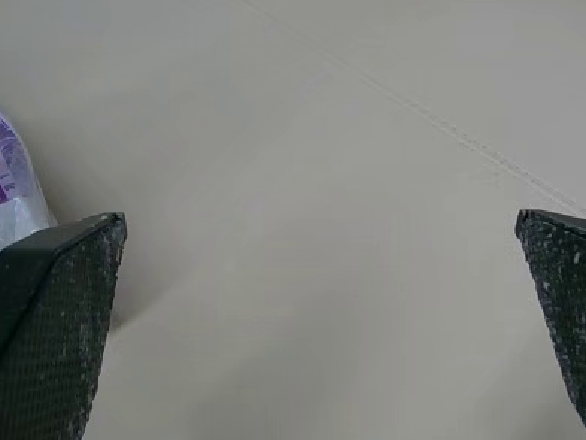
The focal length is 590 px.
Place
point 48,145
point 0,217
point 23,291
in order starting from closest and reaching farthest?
point 23,291 < point 0,217 < point 48,145

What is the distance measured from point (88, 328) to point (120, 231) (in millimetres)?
24

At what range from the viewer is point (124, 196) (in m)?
0.192

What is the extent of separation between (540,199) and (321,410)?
0.111 metres

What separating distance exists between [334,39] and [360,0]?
0.039 meters

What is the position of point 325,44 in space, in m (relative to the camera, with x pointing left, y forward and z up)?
(-0.015, 0.260, 0.079)

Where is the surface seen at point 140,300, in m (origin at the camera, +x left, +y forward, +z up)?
(0.044, 0.169, -0.023)

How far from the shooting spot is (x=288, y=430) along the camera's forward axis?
144 millimetres

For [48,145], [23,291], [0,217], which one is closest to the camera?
[23,291]

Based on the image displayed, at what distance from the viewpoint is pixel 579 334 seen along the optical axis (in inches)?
3.41

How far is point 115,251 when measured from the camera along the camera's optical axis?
0.102 meters

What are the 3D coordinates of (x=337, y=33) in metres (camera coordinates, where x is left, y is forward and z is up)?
(-0.021, 0.267, 0.086)

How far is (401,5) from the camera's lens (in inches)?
11.24

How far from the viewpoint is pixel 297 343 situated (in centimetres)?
15.9

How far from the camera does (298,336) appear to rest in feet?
0.526

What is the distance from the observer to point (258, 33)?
25.9cm

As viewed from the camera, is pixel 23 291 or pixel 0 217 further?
pixel 0 217

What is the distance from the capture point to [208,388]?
15.0 cm

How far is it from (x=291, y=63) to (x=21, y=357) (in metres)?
0.205

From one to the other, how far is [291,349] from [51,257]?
0.095 metres

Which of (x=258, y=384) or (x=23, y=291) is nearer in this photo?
(x=23, y=291)

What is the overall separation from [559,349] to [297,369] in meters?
0.076

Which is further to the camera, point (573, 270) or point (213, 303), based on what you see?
point (213, 303)
